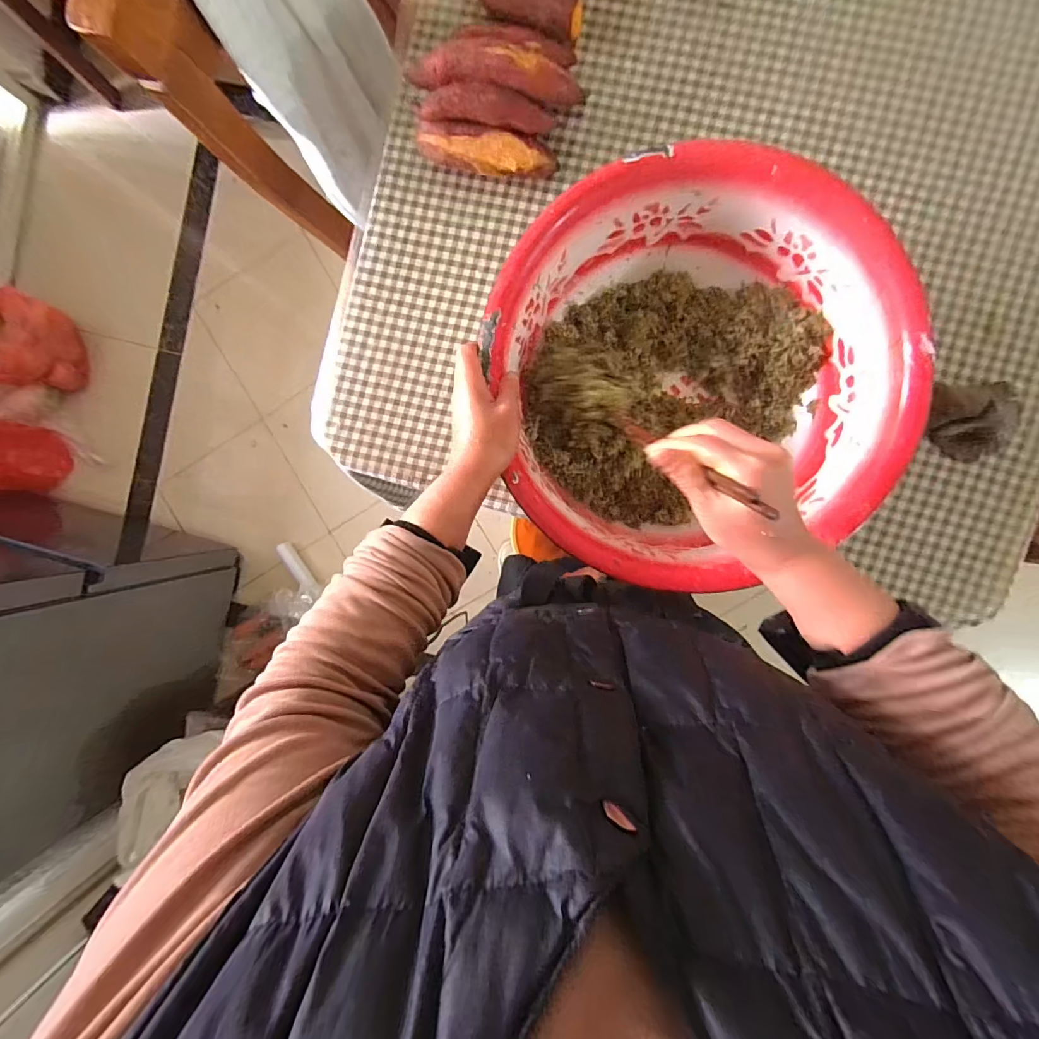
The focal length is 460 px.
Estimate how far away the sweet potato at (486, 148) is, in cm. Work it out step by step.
Edges: (416, 138), (556, 165)
Real size: about 16.0 cm
Size in pixels = sqrt((556 - 416)^2 + (165 - 138)^2) = 143 px
Depth = focal length * real size / size in pixels = 460 * 16.0 / 143 = 51.5 cm
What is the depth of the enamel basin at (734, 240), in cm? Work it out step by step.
Edges: (478, 338), (933, 338)
Real size: about 46.2 cm
Size in pixels = 933 - 478 = 455 px
Depth = focal length * real size / size in pixels = 460 * 46.2 / 455 = 46.7 cm
